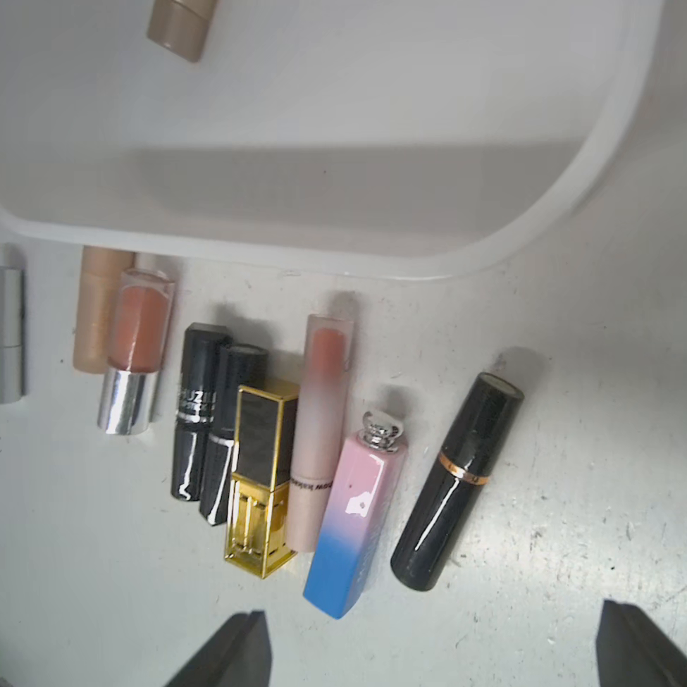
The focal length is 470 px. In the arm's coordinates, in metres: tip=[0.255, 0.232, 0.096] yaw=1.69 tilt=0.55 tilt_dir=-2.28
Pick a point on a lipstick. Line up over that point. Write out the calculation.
Lipstick: at (468, 454)
Spot straight below the gripper: (503, 487)
Offset right in the picture: about -0.009 m
Offset up in the picture: about 0.015 m
Picture right, in the arm's axes = (cos(yaw), sin(yaw)) = (cos(1.69), sin(1.69)) = (-0.119, 0.993)
Picture up, in the arm's axes = (-sin(yaw), cos(yaw)) = (-0.993, -0.119)
Move = offset right * picture right + offset up * picture up = -0.009 * (-0.119, 0.993) + 0.015 * (-0.993, -0.119) = (-0.014, -0.011) m
Goal = tip + move = (0.255, 0.232) + (-0.014, -0.011) = (0.241, 0.221) m
Length of the move = sqrt((-0.014)^2 + (-0.011)^2) = 0.018 m
Lined up before the move (within 0.02 m)? 0.018 < 0.02, so yes
